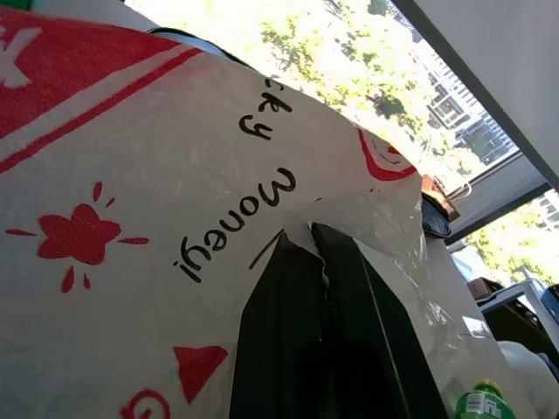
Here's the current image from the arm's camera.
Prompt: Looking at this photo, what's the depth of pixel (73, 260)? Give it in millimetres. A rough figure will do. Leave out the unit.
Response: 111

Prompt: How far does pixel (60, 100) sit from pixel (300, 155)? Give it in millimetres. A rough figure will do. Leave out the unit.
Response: 92

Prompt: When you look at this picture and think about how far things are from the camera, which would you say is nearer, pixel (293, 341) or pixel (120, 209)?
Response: pixel (293, 341)

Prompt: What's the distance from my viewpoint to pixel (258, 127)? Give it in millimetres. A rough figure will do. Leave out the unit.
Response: 132

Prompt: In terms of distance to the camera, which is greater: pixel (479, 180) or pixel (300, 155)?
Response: pixel (479, 180)

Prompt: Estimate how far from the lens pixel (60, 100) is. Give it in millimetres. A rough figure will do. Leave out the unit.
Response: 127

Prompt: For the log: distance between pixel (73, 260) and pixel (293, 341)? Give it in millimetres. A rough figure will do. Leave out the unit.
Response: 86

